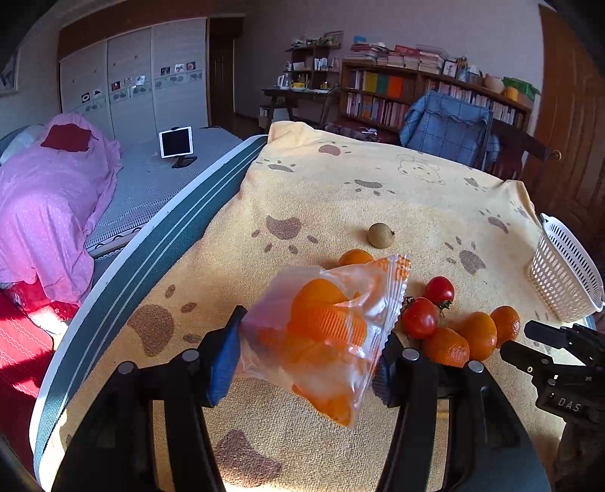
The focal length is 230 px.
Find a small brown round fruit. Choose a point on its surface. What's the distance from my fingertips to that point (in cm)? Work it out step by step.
Where the fingertips would meet: pixel (299, 310), depth ≈ 13.1 cm
Small brown round fruit: pixel (381, 236), depth ≈ 22.6 cm
Forward = object depth − fingertip depth = 22.6 − 13.1 = 9.5 cm
Right of the fingertips ≈ 8.2 cm
Down from the fingertips ≈ -4.8 cm
Distance = √(forward² + right² + down²) = √(9.5² + 8.2² + (-4.8)²) = 13.4 cm
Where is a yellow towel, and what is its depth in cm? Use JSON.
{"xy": [307, 202], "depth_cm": 28.3}
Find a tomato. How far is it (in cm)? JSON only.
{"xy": [419, 320], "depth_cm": 13.8}
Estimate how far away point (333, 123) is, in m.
1.656
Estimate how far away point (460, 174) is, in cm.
40.8
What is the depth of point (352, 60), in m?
1.470
